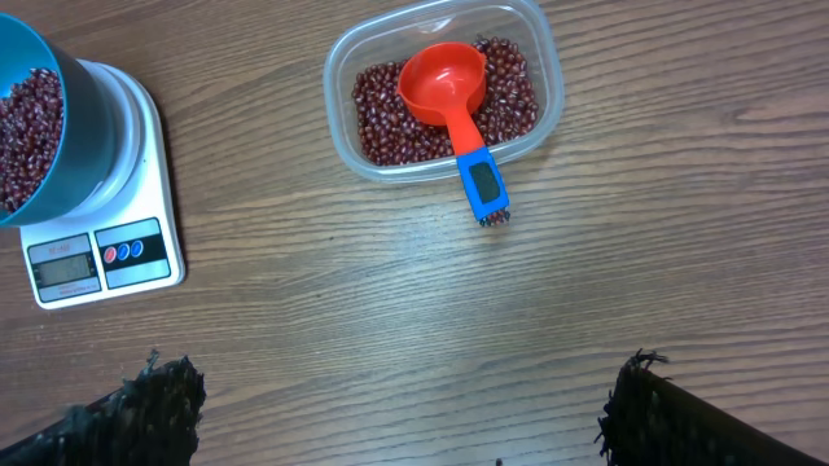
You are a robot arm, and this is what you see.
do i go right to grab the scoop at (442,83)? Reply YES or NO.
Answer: YES.
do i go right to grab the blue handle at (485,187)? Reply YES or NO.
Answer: YES.
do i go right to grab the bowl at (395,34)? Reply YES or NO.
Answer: NO.
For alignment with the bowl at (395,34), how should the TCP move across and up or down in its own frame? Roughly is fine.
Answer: It's 1 centimetre to the left and 8 centimetres up.
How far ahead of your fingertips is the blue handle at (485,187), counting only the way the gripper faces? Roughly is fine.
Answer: About 17 centimetres along the axis.
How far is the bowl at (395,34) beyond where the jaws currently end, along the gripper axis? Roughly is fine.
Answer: Still 26 centimetres.
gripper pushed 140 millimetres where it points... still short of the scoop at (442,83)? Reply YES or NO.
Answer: YES.
